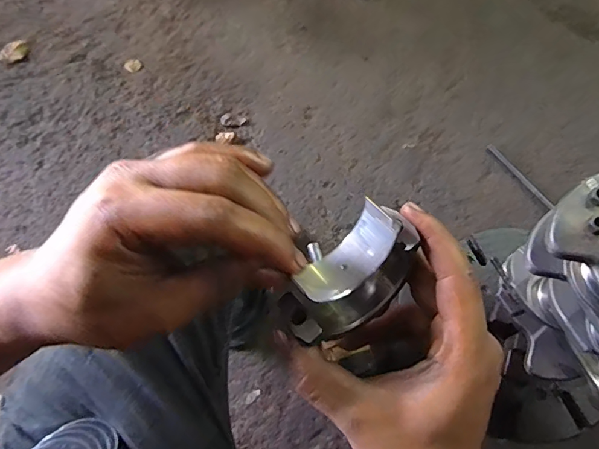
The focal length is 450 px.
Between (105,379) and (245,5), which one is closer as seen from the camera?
(105,379)

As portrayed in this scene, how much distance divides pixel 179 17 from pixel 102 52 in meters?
0.21

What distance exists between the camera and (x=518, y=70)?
1.05 metres

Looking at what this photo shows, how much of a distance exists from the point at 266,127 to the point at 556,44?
2.492 ft

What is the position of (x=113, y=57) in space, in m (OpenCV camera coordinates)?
(-0.438, -0.401, 1.138)

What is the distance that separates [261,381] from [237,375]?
45 mm

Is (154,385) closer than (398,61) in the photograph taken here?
Yes

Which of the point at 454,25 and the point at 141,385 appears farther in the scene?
the point at 454,25

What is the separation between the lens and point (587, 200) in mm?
362

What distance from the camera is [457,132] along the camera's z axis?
3.252 feet

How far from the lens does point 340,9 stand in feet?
3.84

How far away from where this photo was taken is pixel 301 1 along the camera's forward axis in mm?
1195

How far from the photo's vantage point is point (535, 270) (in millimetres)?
404

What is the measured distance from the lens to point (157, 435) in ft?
1.32

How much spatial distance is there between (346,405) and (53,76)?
45.63 inches

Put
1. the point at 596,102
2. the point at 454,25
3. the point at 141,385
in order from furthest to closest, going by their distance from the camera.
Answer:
the point at 454,25, the point at 596,102, the point at 141,385

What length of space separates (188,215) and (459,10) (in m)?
1.19

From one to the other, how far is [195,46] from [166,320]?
1.07 m

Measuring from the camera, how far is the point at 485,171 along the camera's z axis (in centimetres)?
95.0

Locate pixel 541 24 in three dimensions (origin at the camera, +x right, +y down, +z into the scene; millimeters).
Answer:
(628, -519, 1108)

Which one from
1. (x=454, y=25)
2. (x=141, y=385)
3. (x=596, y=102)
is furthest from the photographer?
(x=454, y=25)

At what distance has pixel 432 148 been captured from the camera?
0.98 metres

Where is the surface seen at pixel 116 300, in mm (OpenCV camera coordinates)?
(-77, 32, 202)
